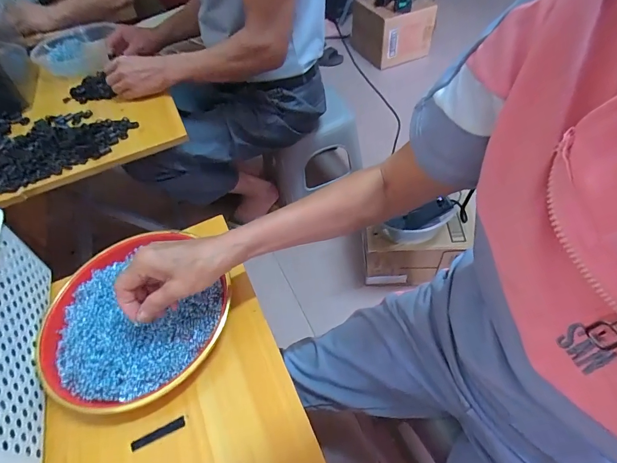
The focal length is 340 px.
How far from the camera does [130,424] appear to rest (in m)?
0.34

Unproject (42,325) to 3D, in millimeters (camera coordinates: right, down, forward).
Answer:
(-318, 113, 404)

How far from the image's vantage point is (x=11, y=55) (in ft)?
2.71

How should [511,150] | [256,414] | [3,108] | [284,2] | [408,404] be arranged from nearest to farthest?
[511,150], [256,414], [408,404], [284,2], [3,108]

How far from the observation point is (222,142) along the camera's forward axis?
77.8cm

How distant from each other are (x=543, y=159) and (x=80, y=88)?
2.967 ft

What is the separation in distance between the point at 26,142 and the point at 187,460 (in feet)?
2.20

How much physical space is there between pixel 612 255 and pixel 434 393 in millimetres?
351

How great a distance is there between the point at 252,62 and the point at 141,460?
65.3cm

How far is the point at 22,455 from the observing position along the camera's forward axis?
0.30 metres

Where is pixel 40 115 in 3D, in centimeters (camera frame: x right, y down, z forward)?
(-60.0, -26.0, 75.7)

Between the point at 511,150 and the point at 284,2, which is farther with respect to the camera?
the point at 284,2

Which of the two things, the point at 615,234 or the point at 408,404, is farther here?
the point at 408,404

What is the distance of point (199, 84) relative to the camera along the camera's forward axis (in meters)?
0.73

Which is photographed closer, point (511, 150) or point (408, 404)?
point (511, 150)

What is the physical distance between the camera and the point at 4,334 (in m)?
0.34

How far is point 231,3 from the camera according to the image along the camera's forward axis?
2.117ft

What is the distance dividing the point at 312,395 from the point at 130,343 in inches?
12.56

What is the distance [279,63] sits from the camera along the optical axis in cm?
70.7

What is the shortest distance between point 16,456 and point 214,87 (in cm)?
70.1

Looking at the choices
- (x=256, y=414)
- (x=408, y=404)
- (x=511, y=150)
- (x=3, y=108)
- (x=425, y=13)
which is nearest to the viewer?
(x=511, y=150)

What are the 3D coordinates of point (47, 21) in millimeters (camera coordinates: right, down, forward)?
(-794, -637, 1026)

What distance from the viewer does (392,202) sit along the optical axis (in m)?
0.39
